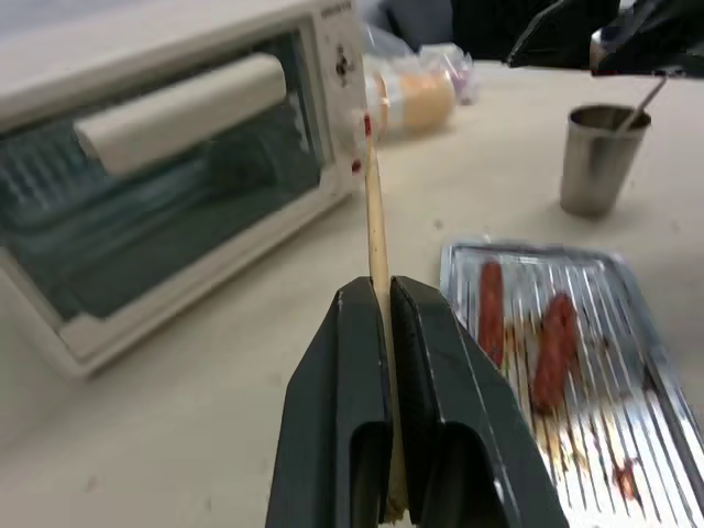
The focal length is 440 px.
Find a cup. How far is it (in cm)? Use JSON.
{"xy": [593, 160], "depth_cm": 35.8}
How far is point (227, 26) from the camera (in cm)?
25.5
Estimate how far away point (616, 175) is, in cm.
36.1
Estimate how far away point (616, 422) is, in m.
0.230
